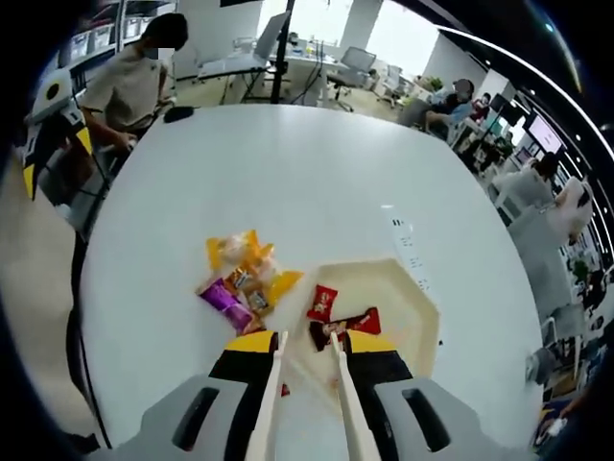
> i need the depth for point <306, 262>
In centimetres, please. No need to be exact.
28 centimetres.
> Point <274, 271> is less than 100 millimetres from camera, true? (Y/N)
N.
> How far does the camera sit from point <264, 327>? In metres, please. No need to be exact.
0.22 metres.
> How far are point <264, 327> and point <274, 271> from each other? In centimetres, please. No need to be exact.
7 centimetres.
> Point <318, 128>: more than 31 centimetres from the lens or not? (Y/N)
Y.
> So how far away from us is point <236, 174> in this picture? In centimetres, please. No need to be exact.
35 centimetres.
